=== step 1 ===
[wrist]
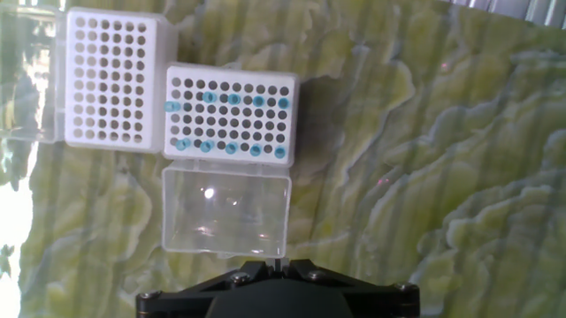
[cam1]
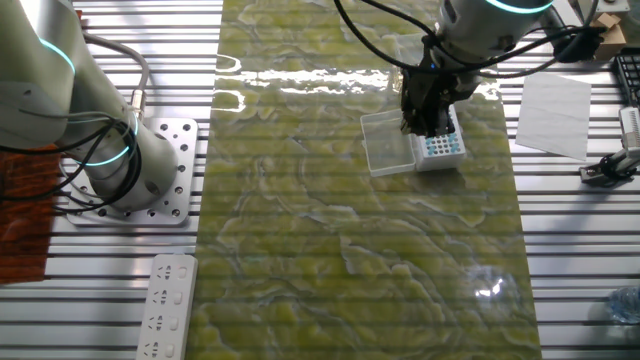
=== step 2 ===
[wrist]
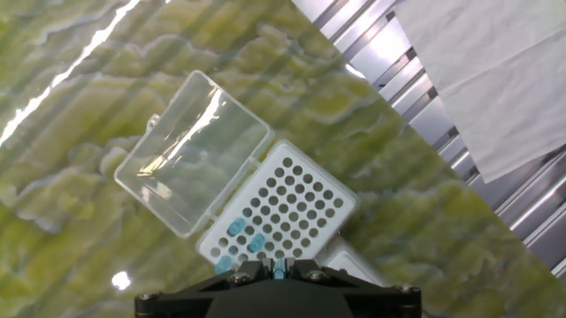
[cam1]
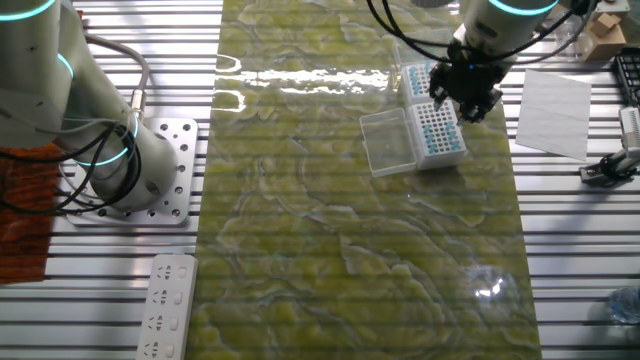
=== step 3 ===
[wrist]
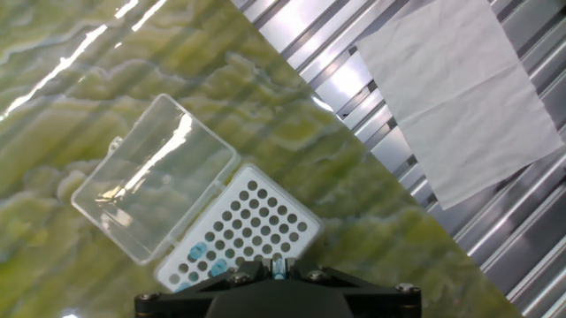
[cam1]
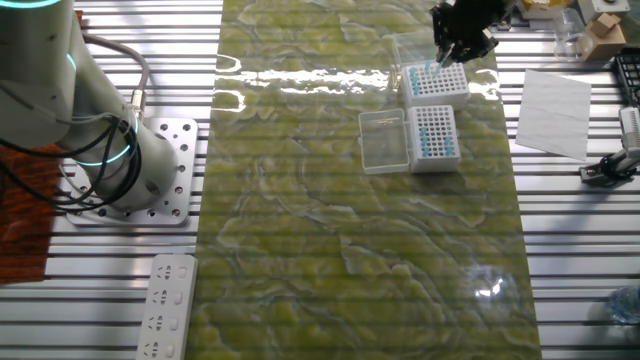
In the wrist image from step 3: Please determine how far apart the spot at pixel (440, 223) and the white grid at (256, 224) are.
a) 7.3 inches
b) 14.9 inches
a
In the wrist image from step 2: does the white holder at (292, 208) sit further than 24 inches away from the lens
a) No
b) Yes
a
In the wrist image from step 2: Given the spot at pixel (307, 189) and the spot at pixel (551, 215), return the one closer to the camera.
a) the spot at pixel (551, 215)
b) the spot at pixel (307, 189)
b
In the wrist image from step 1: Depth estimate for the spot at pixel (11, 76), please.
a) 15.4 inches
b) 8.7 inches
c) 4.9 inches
a
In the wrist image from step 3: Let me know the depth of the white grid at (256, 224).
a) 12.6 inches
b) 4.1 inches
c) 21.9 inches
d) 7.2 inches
a
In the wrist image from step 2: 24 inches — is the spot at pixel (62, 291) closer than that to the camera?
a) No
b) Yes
b
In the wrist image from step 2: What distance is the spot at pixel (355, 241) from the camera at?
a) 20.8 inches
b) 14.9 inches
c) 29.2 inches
b
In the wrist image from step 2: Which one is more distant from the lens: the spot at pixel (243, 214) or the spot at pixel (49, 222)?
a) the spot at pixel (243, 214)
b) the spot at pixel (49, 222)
b
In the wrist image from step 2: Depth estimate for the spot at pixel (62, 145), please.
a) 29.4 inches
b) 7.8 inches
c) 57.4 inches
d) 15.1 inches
d
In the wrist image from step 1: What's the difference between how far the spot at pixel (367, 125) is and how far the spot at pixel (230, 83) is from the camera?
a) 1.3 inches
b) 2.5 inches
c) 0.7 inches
b
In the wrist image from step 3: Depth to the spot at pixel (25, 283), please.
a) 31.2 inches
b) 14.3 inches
b
